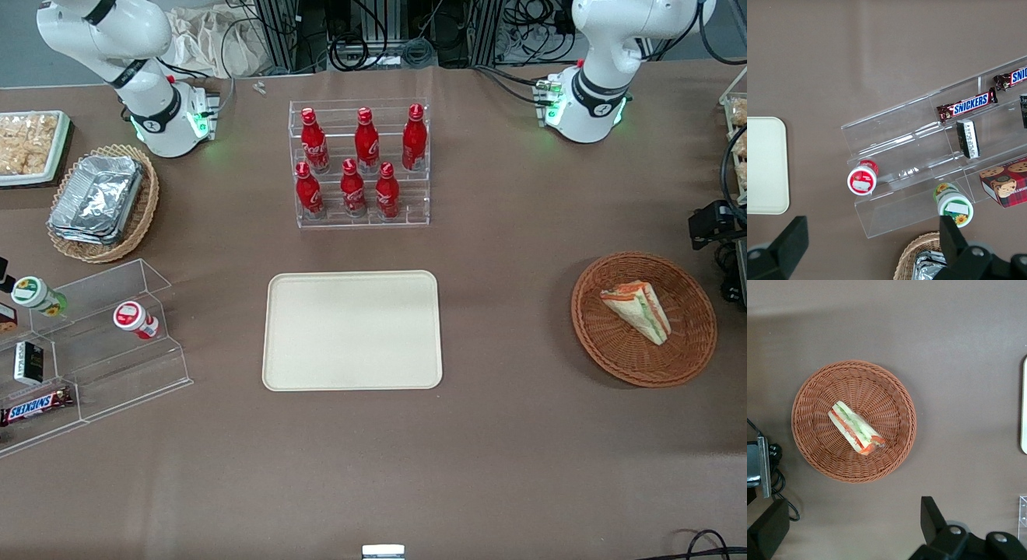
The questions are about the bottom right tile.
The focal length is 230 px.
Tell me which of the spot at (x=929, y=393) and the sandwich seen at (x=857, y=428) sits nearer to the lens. The nearer one is the sandwich seen at (x=857, y=428).
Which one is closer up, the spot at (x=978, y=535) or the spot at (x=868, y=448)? Closer: the spot at (x=868, y=448)
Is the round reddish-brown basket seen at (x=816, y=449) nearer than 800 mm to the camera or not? yes
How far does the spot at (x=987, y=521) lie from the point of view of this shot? Estimated at 638 mm.
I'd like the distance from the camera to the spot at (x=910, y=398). The depth is 516 mm.
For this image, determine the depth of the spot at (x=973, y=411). About 575 mm from the camera.
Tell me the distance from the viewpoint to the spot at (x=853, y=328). The camera is 538 mm from the spot at (x=853, y=328).
